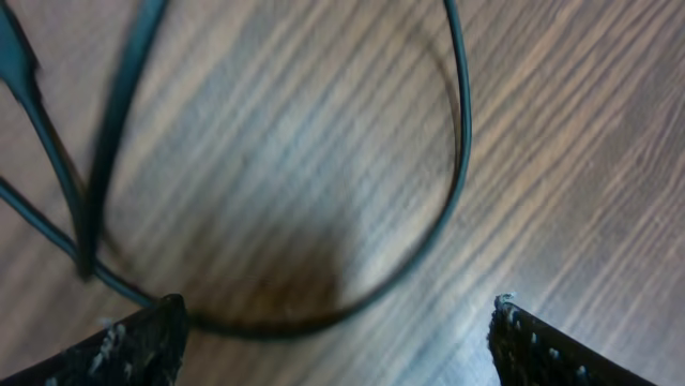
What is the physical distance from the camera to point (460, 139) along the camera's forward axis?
0.501 feet

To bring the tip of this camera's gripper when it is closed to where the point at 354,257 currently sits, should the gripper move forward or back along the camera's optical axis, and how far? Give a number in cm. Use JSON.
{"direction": "forward", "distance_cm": 4.6}

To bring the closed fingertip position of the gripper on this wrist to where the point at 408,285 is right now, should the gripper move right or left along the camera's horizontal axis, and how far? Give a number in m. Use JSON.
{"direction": "right", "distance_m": 0.028}

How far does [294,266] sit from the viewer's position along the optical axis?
5.41 inches

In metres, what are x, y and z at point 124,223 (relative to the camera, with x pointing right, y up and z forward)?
(-0.083, -0.011, 0.130)

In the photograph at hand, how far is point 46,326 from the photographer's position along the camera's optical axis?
0.124m

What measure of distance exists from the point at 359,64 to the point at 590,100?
0.369ft

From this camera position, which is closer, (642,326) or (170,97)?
(170,97)

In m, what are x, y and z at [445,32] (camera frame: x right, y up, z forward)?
(0.046, 0.073, 0.156)

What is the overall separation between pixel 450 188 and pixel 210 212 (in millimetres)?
99

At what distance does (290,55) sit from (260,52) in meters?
0.012

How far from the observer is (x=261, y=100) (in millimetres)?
142

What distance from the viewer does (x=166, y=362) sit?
85 mm

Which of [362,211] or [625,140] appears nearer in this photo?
[362,211]

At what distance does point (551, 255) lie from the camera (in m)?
0.154

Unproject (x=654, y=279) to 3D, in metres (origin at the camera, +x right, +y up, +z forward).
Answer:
(0.145, -0.040, 0.161)

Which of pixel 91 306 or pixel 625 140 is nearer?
pixel 91 306

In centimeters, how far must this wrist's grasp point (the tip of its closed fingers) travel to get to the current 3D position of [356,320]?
4.7

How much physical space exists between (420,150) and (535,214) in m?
0.060

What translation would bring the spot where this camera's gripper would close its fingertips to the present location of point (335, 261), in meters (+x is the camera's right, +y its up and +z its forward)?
(-0.002, 0.007, 0.045)

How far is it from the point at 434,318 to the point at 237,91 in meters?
0.123

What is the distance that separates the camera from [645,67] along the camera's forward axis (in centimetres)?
17.0

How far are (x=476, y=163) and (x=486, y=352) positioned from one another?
8.0 centimetres

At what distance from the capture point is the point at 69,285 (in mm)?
126

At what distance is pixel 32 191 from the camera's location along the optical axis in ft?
0.415
